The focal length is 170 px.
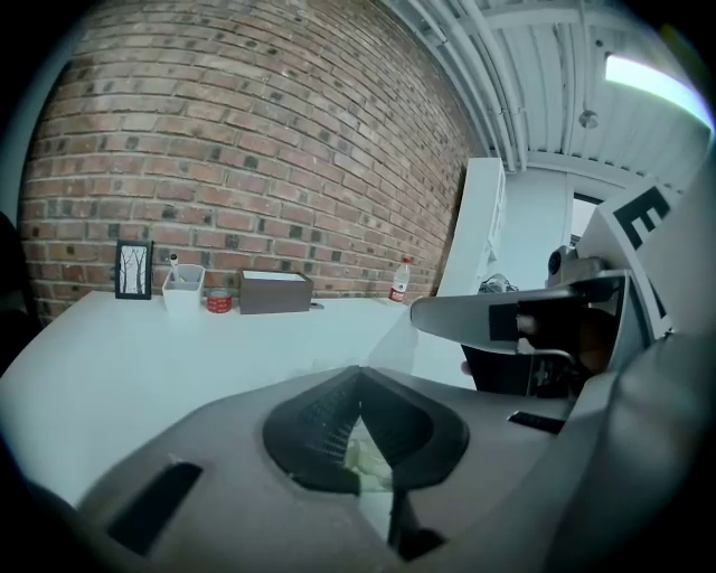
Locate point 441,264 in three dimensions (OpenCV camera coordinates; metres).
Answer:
(0.681, -0.162, 1.299)

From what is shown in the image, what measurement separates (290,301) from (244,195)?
33.3 centimetres

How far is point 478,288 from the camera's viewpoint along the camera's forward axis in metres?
1.233

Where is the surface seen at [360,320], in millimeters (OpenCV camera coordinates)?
(8, 118, 540)

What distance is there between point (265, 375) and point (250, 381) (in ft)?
0.090

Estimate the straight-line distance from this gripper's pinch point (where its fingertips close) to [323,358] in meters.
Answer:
0.244

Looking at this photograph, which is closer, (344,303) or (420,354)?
(420,354)

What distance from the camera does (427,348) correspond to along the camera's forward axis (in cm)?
45.0

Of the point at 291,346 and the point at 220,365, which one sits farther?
the point at 291,346

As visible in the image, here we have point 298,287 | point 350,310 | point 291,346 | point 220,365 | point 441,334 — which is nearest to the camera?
point 441,334

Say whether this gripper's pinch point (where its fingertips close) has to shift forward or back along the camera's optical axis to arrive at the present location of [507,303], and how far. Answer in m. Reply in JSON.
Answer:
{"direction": "back", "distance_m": 0.041}

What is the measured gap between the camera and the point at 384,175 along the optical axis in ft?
2.187

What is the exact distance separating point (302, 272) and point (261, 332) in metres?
0.290

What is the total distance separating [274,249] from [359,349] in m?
0.396

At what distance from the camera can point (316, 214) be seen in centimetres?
54.7

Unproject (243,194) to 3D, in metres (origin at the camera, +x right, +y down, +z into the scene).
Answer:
(-0.322, -0.253, 0.387)

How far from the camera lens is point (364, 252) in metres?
0.738

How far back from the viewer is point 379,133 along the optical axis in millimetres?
577

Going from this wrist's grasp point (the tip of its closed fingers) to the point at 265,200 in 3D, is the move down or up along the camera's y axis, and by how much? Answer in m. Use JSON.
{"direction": "up", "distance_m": 0.300}

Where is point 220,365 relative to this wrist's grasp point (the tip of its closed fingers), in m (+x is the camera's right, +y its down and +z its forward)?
(-0.236, 0.081, 0.109)

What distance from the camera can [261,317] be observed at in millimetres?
396

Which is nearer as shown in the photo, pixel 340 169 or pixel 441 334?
pixel 441 334

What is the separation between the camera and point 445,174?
97.2 centimetres

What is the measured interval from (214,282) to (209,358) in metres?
0.285

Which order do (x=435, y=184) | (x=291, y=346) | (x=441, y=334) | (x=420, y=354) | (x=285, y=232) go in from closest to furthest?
(x=441, y=334) → (x=291, y=346) → (x=420, y=354) → (x=285, y=232) → (x=435, y=184)

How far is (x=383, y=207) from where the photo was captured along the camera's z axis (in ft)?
2.371

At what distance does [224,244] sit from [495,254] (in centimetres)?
198.1
